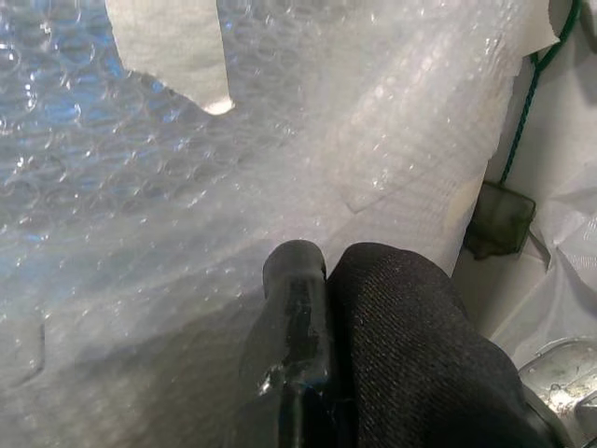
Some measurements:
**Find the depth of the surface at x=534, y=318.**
42.5 centimetres.

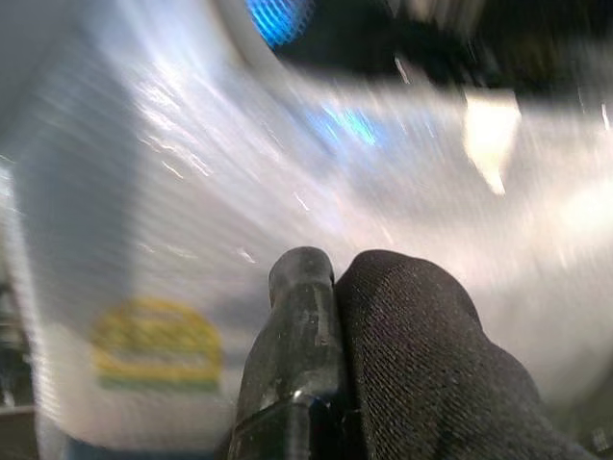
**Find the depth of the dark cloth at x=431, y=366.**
5.9 centimetres.

